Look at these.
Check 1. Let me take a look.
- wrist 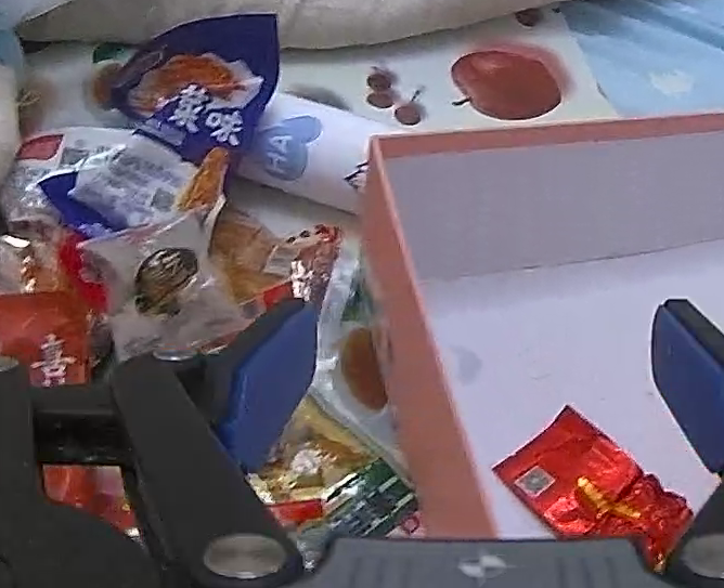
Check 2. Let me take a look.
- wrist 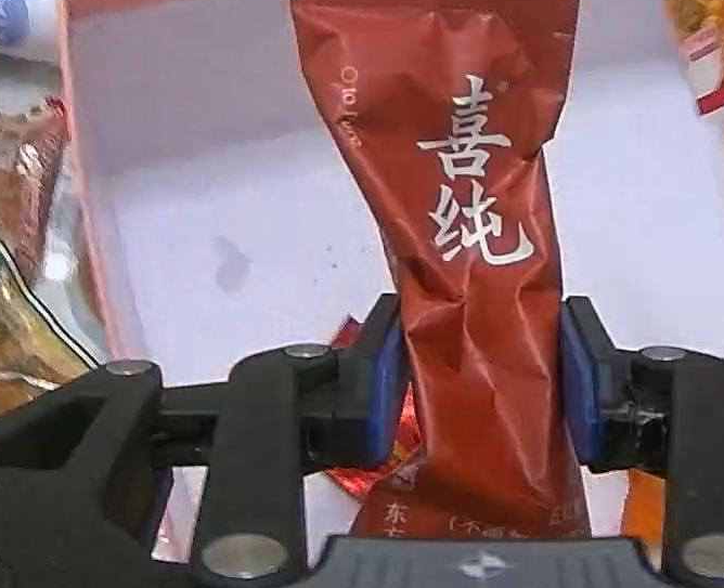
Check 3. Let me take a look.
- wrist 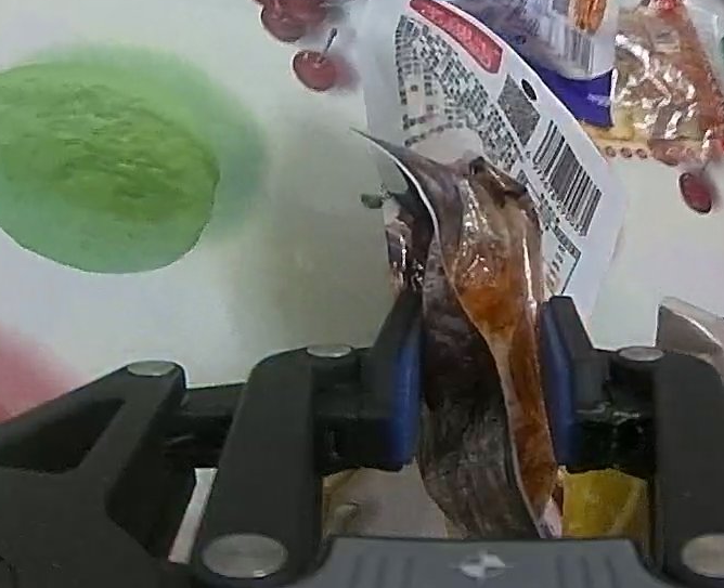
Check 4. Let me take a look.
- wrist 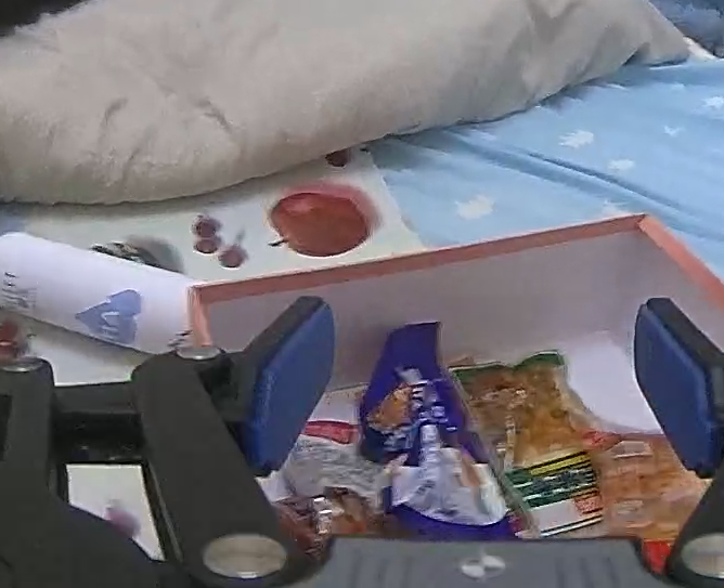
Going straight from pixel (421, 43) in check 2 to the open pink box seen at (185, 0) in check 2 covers 0.18 m.
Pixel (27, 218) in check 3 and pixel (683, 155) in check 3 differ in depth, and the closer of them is pixel (27, 218) in check 3.
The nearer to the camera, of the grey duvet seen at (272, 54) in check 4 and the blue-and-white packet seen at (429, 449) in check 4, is the blue-and-white packet.
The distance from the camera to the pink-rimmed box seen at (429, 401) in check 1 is 0.33 m.
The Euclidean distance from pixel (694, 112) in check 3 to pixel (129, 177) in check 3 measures 0.25 m.
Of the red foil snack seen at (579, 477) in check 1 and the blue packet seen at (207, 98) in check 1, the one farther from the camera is the blue packet.
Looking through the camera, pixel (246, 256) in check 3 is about 0.25 m away.
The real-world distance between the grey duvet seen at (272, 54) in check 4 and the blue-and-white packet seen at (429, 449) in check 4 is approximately 0.42 m.
